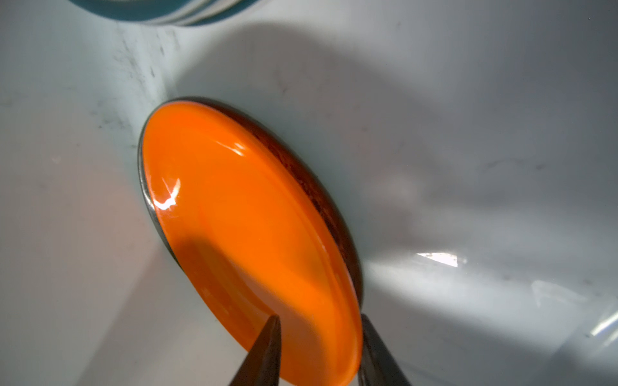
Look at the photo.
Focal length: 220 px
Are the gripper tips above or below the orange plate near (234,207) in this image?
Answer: below
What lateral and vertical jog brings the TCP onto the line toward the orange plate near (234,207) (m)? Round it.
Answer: 0.04 m to the left and 0.03 m up
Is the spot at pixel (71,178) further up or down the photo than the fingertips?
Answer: up
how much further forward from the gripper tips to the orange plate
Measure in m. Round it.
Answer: 0.04 m
